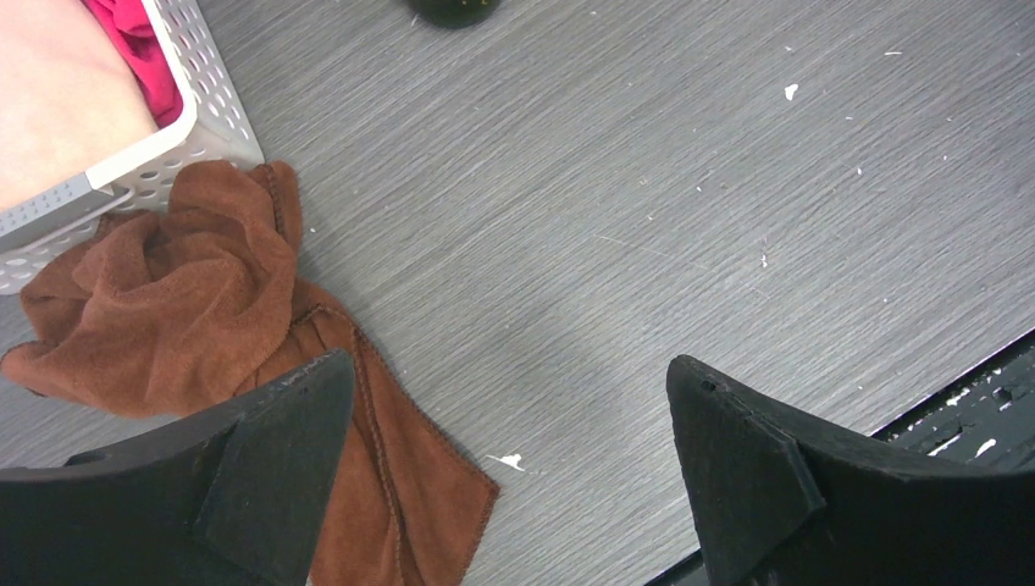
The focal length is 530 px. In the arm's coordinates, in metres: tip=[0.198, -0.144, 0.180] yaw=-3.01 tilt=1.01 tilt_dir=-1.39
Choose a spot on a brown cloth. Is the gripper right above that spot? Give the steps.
Brown cloth: at (177, 316)
Where the gripper would land: (532, 363)
Error right in the image ≈ -0.180 m
Error up in the image ≈ 0.023 m
Image right, in the arm's axes = (cos(yaw), sin(yaw)) = (cos(-3.01), sin(-3.01)) = (-0.991, -0.131)
Image up, in the arm's axes = (-sin(yaw), cos(yaw)) = (0.131, -0.991)
Move = error right * image right + error up * image up = -0.180 * (-0.991, -0.131) + 0.023 * (0.131, -0.991) = (0.181, 0.001) m
Target = tip + move = (0.198, -0.144) + (0.181, 0.001) = (0.379, -0.143) m
Length of the move = sqrt(0.181^2 + 0.001^2) = 0.181 m
Lined up (within 0.02 m)? 0.181 >= 0.02, so no
